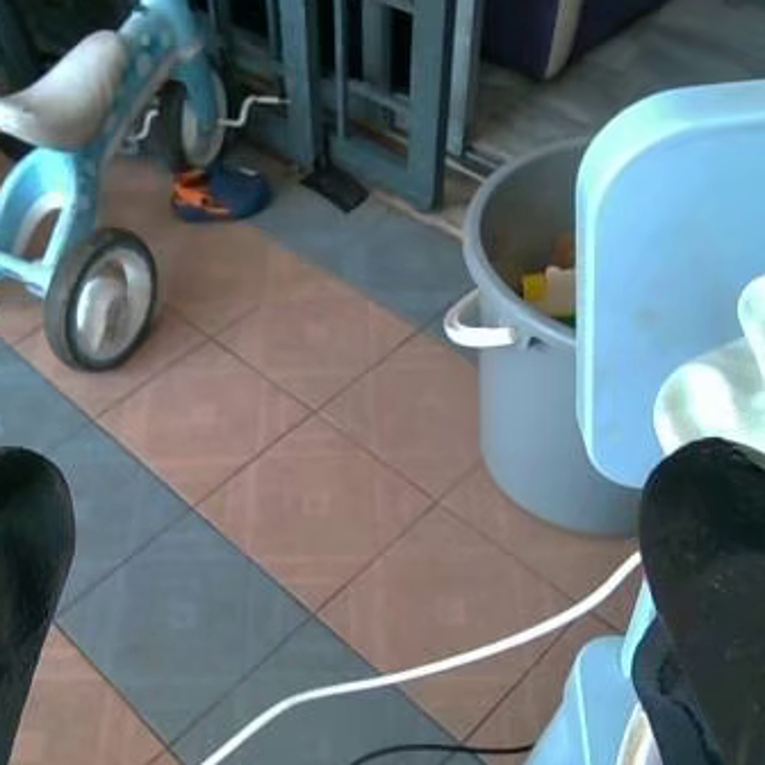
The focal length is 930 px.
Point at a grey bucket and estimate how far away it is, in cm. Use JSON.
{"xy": [536, 458], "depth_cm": 91.5}
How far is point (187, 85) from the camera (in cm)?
126.4
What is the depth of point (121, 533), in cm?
100.1
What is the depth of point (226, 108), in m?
1.344
